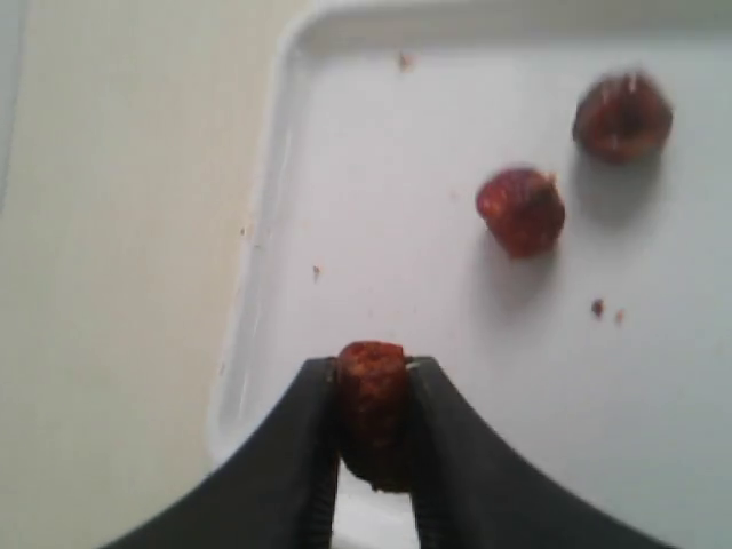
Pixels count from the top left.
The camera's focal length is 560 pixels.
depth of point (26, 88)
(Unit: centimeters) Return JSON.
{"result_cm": 31.5}
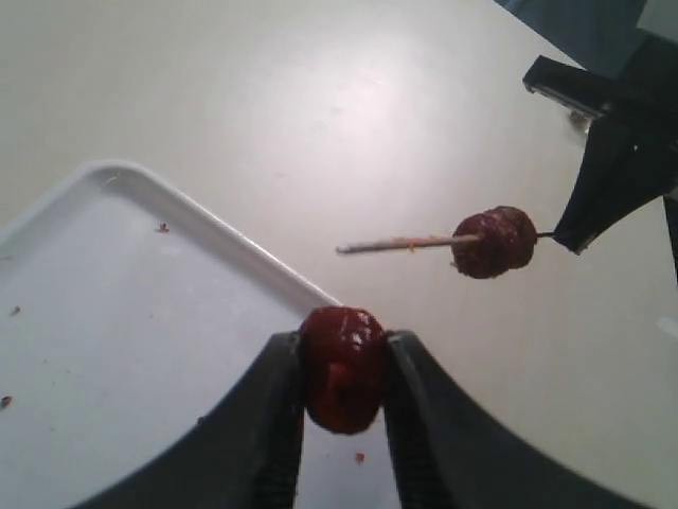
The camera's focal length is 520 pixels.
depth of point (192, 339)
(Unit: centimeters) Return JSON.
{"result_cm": 28.0}
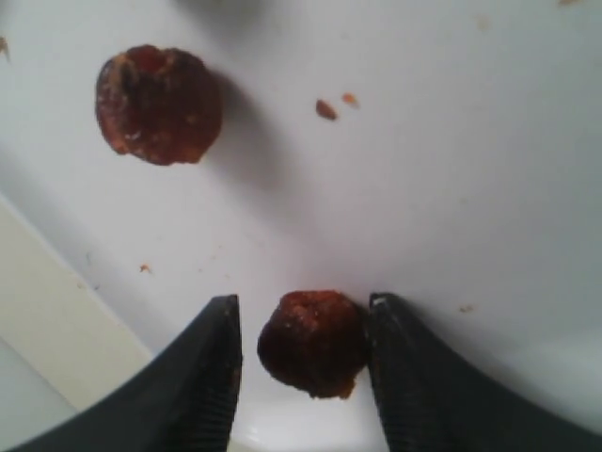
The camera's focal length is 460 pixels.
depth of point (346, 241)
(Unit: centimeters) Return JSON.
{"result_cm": 11.8}
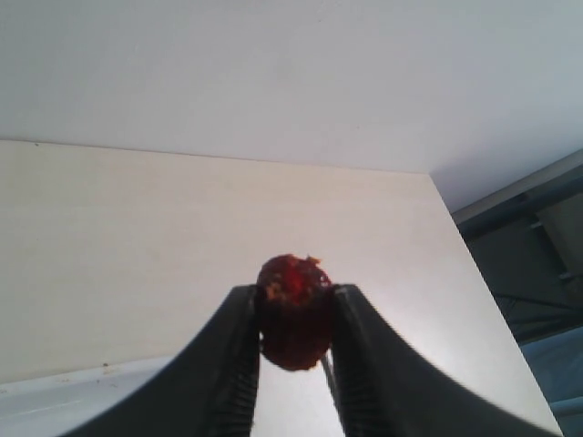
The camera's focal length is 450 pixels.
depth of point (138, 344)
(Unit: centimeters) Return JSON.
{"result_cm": 29.6}
